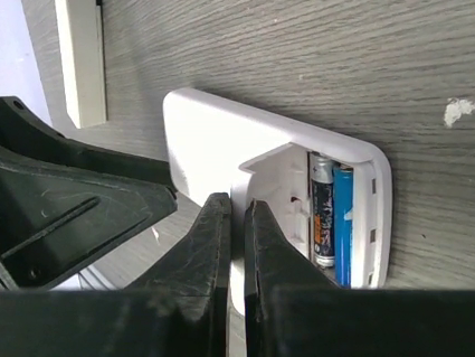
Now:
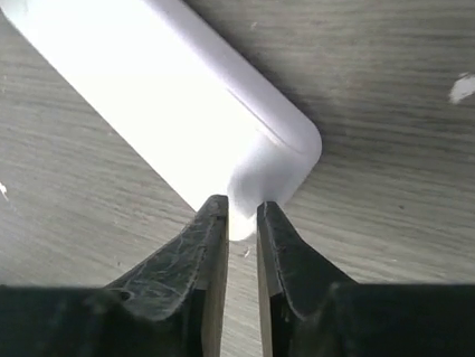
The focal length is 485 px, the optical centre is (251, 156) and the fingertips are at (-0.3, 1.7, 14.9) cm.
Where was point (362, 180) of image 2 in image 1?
[390, 210]
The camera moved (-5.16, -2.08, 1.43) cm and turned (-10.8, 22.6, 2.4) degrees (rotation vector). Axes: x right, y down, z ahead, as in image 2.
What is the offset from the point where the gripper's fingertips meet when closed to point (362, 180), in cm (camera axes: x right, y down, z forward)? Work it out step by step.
Same point in image 1: (390, 210)
Lens distortion: small
With the camera's turn undone = (390, 210) rotated by (10.8, -22.6, -2.4) degrees = (194, 115)
Disparity in x = 194 - 362 = -168 px
Pixels from centre = 194 - 251 = -57 px
Depth = (focal length * move right - pixels from centre * move ahead) / disparity = (485 * (-5.16) - (-57) * 1.43) / (-168) = (-2502.6 - (-81.51)) / (-168) = -2421.09 / (-168) = 14.4 cm
Right of the camera = (x - centre x) * depth / focal length = (362 - 251) * 14.4 / 485 = 3.3 cm
Down from the camera = (y - centre y) * depth / focal length = (180 - 156) * 14.4 / 485 = 0.7 cm
Offset = (right, down, depth) - fingertips = (3.3, 0.7, 14.4) - (-0.3, 1.7, 14.9) = (3.6, -1.0, -0.5) cm
Would the fingertips close on that exact spot? maybe
